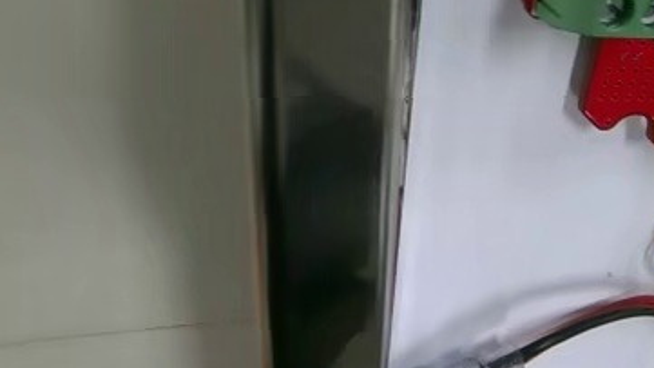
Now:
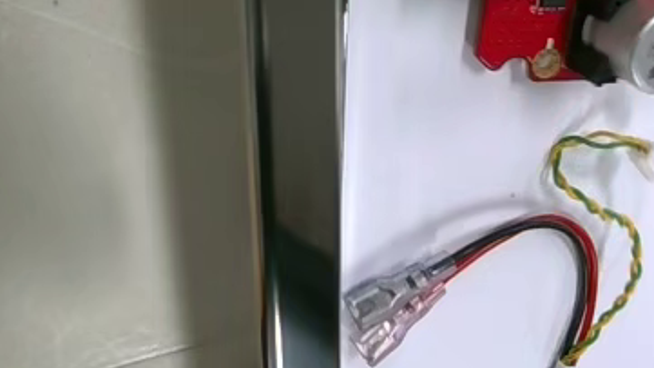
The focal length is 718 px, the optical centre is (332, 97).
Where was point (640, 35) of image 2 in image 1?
out of view
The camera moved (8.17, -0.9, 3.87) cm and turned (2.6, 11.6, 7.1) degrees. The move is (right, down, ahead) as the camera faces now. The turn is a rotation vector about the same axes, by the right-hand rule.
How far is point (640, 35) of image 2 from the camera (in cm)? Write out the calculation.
Same point in image 1: out of view, so can't triangulate
Estimated depth ~ 11.9 cm
